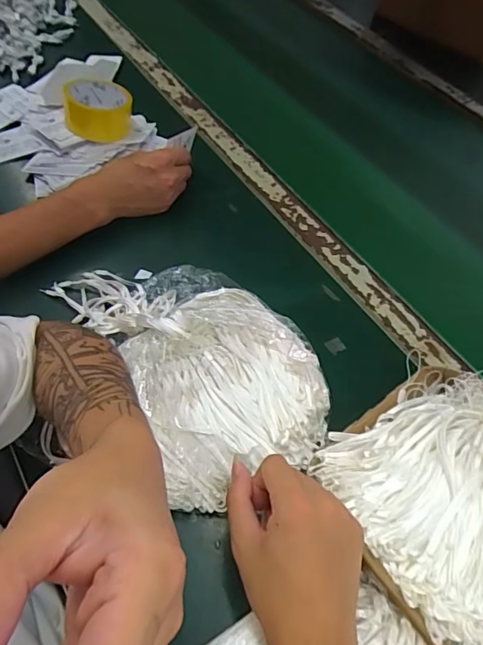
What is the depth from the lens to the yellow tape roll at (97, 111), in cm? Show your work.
Opposite edges: (63, 106), (132, 106)
Physical size across the view ≈ 10.0 cm
Size in the image = 132 − 63 = 69 px
Focal length ≈ 470 px
Depth = focal length × physical size / size in the image = 470 × 10.0 / 69 = 68.1 cm
